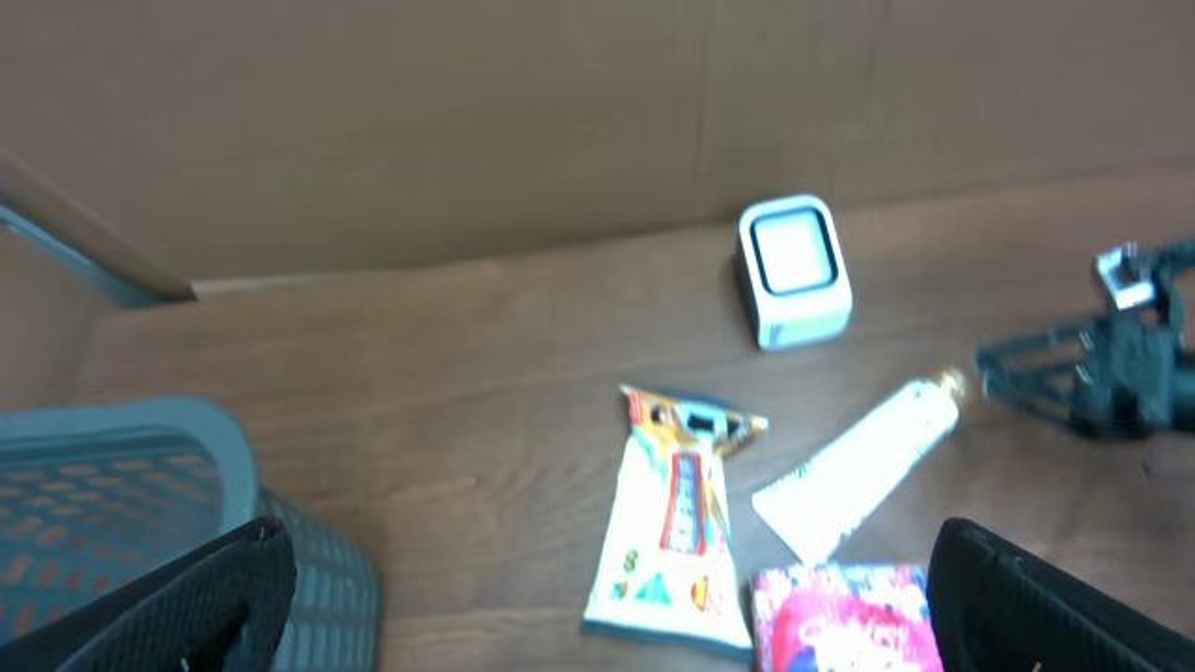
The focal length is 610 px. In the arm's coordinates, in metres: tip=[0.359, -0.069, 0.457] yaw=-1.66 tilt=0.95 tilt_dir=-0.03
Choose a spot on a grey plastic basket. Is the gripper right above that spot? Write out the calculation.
Grey plastic basket: at (131, 484)
Going straight down, the gripper lands at: (639, 640)
Offset right in the picture ~ -0.337 m
Offset up in the picture ~ 0.086 m
Picture right, in the arm's axes = (cos(yaw), sin(yaw)) = (cos(-1.66), sin(-1.66)) = (-0.089, -0.996)
Picture up, in the arm's axes = (-sin(yaw), cos(yaw)) = (0.996, -0.089)
Move = offset right * picture right + offset up * picture up = -0.337 * (-0.089, -0.996) + 0.086 * (0.996, -0.089) = (0.116, 0.328) m
Target = tip + move = (0.359, -0.069) + (0.116, 0.328) = (0.475, 0.259) m
Length of the move = sqrt(0.116**2 + 0.328**2) = 0.348 m
Lined up (within 0.02 m)? 0.348 >= 0.02, so no
